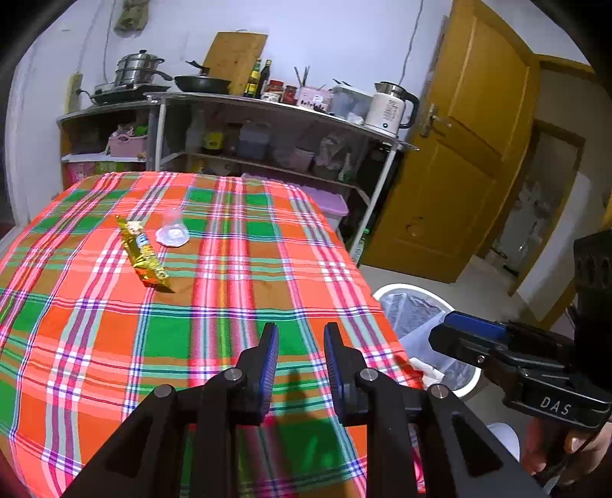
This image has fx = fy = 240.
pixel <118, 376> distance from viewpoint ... 5.1 inches.
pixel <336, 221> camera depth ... 42.8 inches.
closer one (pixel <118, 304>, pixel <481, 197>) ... Pixel <118, 304>.
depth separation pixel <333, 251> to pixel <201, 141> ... 26.4 inches.
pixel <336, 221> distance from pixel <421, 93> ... 40.3 inches.
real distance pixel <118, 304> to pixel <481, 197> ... 63.9 inches.
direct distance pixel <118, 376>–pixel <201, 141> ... 49.0 inches.
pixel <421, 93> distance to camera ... 39.6 inches.
